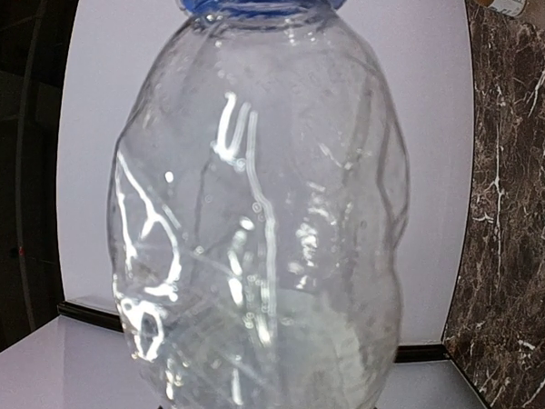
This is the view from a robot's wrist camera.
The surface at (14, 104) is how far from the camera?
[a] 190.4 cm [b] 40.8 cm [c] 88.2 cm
a
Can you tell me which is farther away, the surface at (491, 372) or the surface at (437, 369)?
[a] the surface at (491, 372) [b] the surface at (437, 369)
b
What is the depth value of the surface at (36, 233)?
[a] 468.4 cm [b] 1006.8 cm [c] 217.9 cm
c
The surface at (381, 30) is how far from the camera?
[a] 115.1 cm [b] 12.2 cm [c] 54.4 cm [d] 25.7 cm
c
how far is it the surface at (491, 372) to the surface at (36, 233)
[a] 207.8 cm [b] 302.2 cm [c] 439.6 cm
b
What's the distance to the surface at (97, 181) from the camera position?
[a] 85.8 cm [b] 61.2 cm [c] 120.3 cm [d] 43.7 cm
b
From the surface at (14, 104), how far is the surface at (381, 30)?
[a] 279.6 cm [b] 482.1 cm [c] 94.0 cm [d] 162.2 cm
a
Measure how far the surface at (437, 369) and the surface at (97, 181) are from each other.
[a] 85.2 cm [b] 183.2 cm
a
